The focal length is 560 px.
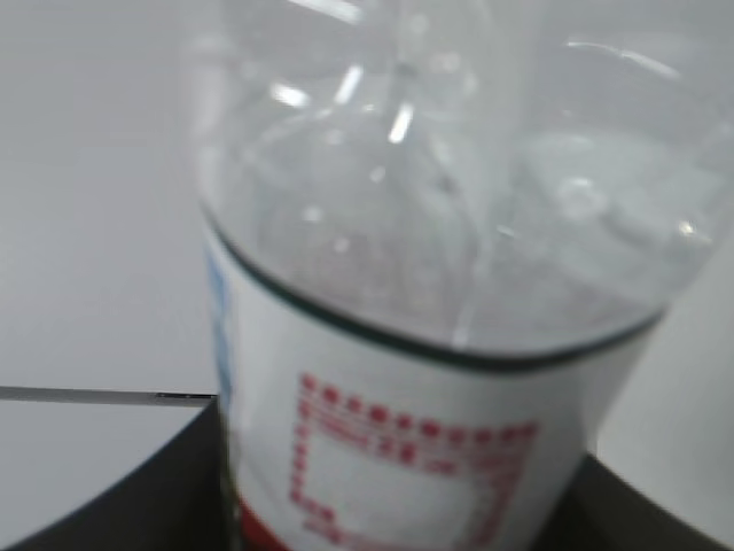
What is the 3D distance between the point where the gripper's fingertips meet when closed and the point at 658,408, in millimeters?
238

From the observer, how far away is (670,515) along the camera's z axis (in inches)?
2.96

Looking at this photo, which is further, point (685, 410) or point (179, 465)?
point (685, 410)

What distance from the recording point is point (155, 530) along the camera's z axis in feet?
0.223

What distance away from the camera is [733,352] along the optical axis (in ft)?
0.811

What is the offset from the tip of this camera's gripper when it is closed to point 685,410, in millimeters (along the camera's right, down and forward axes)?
(152, 40, 158)

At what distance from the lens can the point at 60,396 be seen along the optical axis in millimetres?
323

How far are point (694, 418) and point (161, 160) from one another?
30.4 cm

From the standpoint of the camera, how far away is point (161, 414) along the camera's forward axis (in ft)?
1.074

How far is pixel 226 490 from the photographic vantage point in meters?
0.092

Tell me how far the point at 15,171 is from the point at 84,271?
2.60 inches

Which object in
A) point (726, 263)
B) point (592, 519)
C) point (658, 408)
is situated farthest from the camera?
point (658, 408)

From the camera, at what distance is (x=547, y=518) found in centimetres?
8.2

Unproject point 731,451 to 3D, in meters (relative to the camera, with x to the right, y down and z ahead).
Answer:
(0.156, 0.084, 0.244)

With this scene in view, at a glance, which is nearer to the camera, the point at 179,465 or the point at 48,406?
the point at 179,465

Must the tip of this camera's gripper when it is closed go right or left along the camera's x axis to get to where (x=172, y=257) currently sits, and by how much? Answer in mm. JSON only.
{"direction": "left", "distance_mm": 115}

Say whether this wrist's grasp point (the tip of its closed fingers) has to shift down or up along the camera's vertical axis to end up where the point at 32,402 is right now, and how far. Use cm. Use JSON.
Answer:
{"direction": "down", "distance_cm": 4.7}

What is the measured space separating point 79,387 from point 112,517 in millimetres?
289

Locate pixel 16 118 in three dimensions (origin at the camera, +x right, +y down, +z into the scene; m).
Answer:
(-0.193, -0.075, 0.313)

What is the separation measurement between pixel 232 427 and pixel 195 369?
0.810 feet

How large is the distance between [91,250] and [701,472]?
33.2 cm

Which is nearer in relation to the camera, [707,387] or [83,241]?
[707,387]

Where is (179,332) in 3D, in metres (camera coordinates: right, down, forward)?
(-0.108, 0.044, 0.327)

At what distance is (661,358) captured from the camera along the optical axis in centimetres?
29.9

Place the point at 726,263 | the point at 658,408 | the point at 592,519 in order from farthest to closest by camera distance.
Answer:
the point at 658,408
the point at 726,263
the point at 592,519

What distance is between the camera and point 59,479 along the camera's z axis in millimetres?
320

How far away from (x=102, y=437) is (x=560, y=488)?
30.9cm
